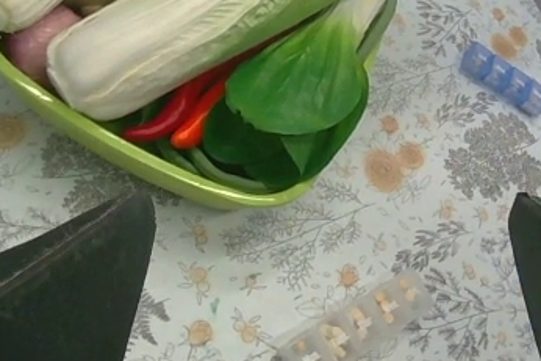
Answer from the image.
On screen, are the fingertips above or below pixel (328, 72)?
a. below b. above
a. below
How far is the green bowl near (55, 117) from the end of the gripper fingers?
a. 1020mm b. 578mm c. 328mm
c. 328mm
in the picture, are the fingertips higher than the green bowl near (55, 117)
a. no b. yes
a. no
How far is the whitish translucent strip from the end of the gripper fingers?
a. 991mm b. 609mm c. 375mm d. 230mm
c. 375mm
